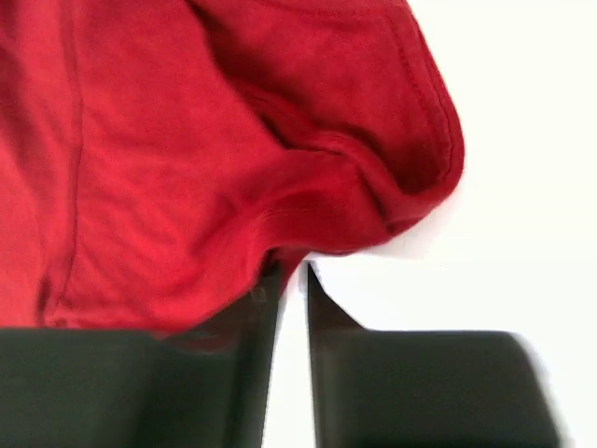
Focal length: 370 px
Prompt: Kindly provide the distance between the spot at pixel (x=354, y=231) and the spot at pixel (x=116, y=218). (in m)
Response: My estimate is 0.126 m.

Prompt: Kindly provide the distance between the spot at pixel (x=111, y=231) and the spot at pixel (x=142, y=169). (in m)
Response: My estimate is 0.046 m.

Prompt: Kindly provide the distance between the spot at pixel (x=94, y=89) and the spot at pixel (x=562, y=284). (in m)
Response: My estimate is 0.208 m.

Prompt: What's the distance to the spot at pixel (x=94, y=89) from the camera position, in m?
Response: The depth is 0.166 m.

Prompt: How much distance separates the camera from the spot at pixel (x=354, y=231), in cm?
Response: 13.6 cm, roughly.

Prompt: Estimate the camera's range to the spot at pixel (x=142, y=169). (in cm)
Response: Looks like 16.8 cm.

